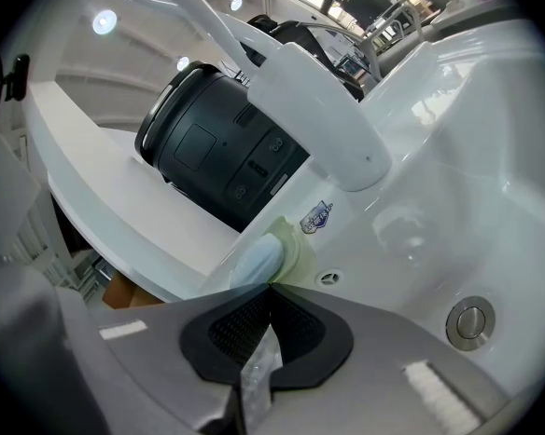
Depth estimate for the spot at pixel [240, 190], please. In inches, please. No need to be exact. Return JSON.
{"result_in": 21}
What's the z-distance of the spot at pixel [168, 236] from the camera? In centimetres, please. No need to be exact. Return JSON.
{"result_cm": 32}
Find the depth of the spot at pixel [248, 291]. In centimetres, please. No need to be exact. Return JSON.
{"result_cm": 9}
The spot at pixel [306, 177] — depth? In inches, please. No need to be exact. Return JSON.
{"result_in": 7}
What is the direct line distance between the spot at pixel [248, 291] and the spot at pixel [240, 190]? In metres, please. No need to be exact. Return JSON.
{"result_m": 0.47}
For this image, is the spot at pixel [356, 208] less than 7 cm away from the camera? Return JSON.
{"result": false}
